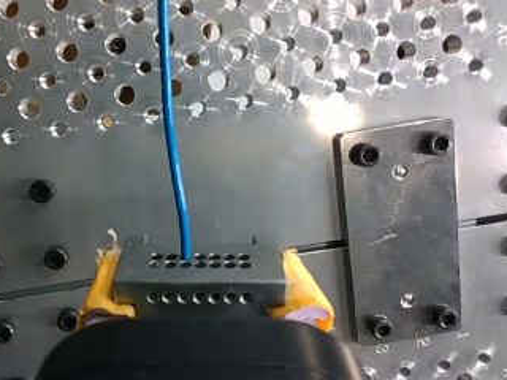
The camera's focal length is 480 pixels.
Operator: Across, is the black bolted plate at [396, 190] bigger than 10 centimetres?
A. No
B. Yes
Robot: A
Operator: How long is the black bolted plate at [396, 190]?
A. 10 centimetres
B. 6 centimetres
Robot: A
